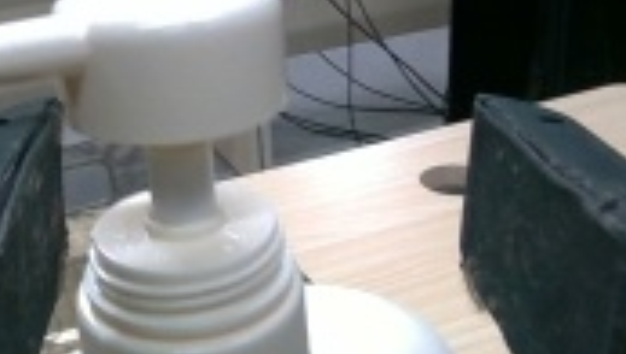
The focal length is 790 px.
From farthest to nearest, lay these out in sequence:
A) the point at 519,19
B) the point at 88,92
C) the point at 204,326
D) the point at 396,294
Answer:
the point at 519,19, the point at 396,294, the point at 204,326, the point at 88,92

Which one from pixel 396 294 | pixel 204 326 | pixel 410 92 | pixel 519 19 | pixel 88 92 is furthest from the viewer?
pixel 410 92

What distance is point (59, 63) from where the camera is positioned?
92 mm

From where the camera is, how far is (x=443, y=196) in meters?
0.580

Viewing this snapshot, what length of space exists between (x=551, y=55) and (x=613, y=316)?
1518 mm

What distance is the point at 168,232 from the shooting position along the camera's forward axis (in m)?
0.114

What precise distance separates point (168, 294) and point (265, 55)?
0.040 m

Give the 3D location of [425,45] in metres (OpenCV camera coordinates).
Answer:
(0.265, -0.321, 1.930)

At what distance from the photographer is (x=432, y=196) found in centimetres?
58.0

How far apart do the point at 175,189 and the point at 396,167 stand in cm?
51.5

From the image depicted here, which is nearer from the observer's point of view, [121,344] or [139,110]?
[139,110]

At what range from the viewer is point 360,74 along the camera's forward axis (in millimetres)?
1931

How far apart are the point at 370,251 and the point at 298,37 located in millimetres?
1293

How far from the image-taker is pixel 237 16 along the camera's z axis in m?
0.095

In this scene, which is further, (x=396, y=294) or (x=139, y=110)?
(x=396, y=294)

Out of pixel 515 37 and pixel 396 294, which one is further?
pixel 515 37

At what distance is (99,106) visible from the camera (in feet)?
0.278

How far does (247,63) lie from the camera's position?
0.096m

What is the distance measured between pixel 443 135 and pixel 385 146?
5.0 cm

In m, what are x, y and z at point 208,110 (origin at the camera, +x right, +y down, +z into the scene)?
(-0.013, -0.008, 0.096)

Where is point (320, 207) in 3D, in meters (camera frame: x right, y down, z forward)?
(0.003, 0.021, 0.575)

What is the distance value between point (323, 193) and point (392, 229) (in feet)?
0.225

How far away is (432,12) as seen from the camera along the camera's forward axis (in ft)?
6.195
